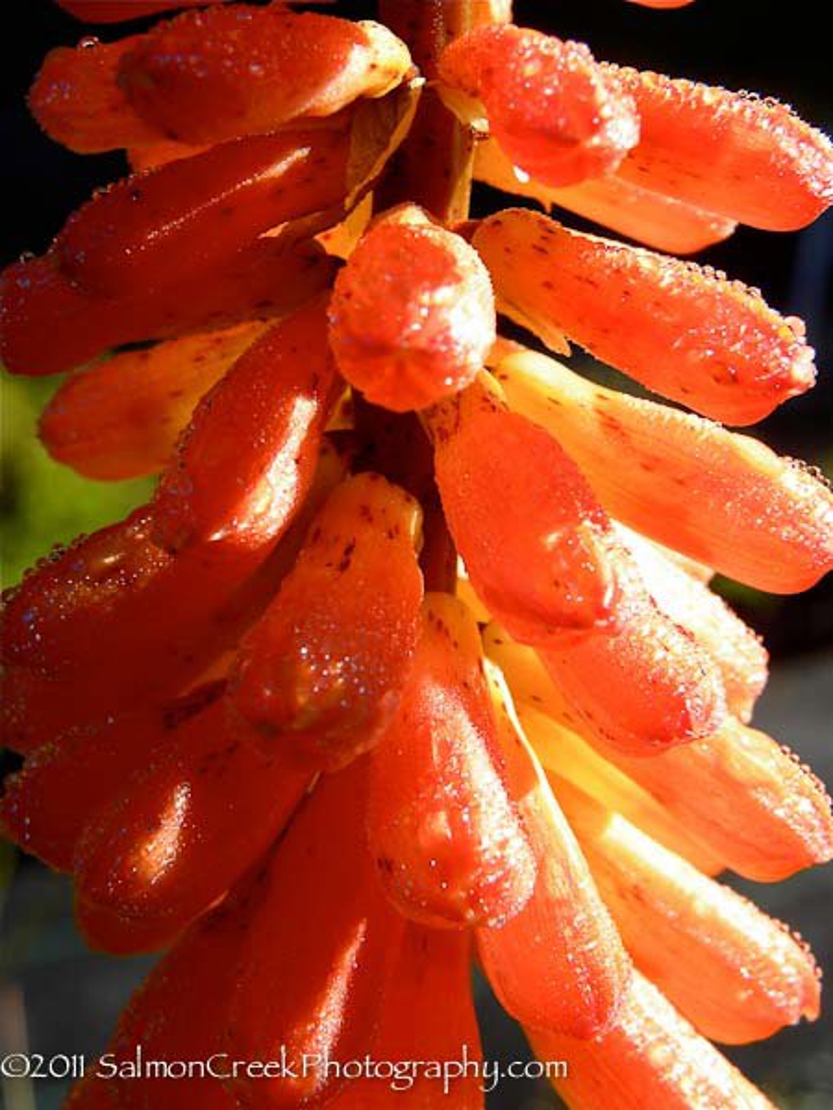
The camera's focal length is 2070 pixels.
| the orange tubular floret seen at 558,916 depth (from camera) | 15.1 cm. |
| length of the orange tubular floret seen at 558,916 | 2.7 cm. |
| the orange tubular floret seen at 558,916 width, estimated | 0.9 cm. |
